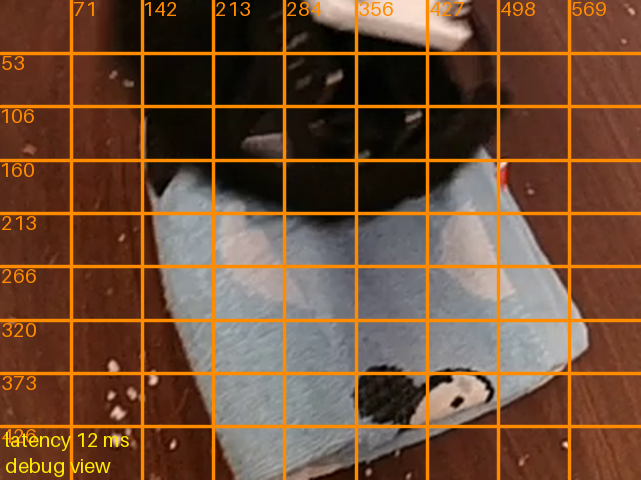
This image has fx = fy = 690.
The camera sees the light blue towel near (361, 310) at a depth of 22.7 centimetres.
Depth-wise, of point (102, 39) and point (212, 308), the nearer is point (212, 308).
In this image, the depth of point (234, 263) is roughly 20.0 centimetres.
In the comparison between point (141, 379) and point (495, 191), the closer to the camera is point (141, 379).
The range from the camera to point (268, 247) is 20.6 centimetres.
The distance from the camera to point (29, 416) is 19.5 centimetres.
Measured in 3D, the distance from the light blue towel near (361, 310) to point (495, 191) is 8.4 centimetres.
